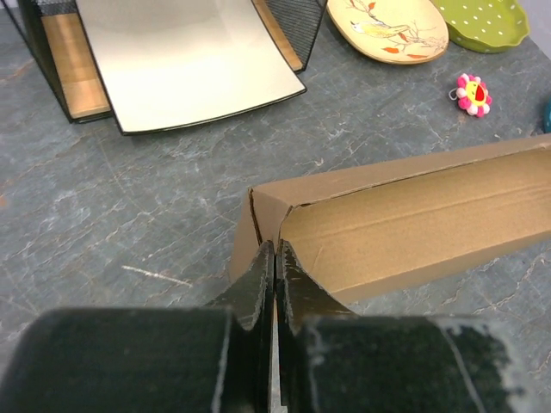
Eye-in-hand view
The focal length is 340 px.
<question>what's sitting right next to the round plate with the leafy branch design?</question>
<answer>a green dish is right next to the plate.</answer>
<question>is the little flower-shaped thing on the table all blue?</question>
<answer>no, the little flower is pinkish red and white with a yellow center.</answer>
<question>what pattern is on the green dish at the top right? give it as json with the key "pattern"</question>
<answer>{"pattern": "white polka dots"}</answer>
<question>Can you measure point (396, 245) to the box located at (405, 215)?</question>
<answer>Roughly 2.2 cm.</answer>
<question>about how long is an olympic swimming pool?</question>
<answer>50 meters</answer>
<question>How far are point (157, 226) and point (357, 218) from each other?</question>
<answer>Roughly 21.5 cm.</answer>
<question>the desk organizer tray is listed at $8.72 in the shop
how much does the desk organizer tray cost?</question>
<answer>it costs $8.72.</answer>
